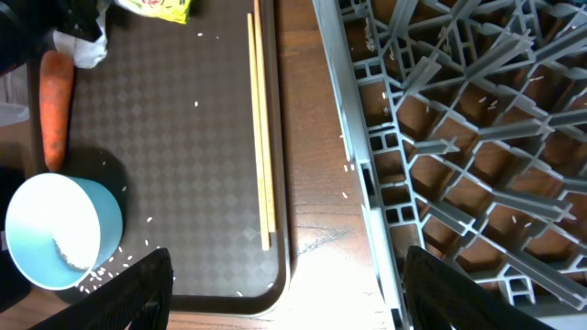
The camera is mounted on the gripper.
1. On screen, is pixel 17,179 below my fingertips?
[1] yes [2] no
2
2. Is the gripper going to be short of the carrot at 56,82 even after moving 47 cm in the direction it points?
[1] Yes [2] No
2
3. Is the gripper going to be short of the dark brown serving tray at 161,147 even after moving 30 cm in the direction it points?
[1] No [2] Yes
1
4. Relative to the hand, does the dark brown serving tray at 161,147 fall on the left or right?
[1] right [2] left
2
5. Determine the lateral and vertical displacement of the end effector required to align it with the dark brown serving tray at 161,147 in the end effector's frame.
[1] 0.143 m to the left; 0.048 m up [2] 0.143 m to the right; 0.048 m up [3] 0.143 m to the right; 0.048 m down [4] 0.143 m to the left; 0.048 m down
4
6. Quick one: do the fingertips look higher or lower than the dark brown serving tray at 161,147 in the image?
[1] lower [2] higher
1
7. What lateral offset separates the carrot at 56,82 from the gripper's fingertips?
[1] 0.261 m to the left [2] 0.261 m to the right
1
